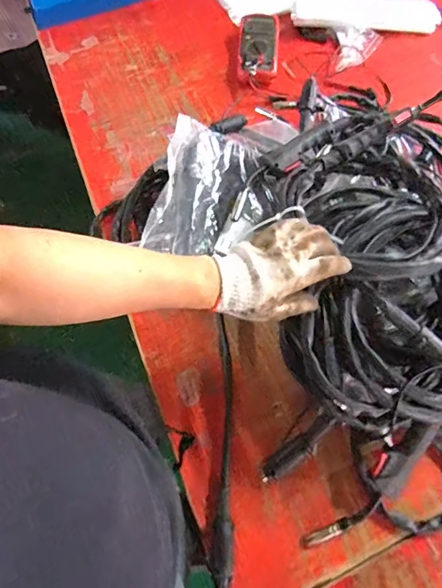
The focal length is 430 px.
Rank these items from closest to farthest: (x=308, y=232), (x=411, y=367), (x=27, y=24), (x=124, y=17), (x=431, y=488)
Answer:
(x=308, y=232) → (x=411, y=367) → (x=431, y=488) → (x=124, y=17) → (x=27, y=24)

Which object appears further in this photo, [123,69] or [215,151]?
[123,69]

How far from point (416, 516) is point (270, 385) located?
0.275 m

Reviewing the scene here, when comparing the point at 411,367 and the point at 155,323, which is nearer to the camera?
the point at 411,367

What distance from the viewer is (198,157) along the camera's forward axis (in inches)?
28.78

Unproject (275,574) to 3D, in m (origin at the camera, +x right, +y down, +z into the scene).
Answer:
(0.078, 0.384, 0.686)

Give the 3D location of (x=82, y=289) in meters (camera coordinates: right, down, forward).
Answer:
(-0.131, -0.009, 0.421)

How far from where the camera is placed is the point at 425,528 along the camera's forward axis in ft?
2.252

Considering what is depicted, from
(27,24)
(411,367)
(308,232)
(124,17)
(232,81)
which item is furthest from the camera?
(27,24)

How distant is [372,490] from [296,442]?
0.405 feet

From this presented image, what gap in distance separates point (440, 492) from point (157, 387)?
462mm

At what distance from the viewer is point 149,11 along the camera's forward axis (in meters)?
1.106

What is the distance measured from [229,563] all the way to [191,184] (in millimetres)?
554

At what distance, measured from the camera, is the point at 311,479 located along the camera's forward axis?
0.712 meters

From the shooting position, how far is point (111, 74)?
100.8 cm

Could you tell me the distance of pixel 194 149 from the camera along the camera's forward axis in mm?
731

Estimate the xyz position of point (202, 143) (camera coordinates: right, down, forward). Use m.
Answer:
(-0.033, -0.274, 0.739)

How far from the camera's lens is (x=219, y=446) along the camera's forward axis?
0.749 meters

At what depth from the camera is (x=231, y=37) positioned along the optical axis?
3.338 ft

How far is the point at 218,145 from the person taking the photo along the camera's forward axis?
0.746m

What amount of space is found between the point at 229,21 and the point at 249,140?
0.483 meters

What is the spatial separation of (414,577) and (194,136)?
748mm

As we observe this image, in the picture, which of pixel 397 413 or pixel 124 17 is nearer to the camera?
pixel 397 413
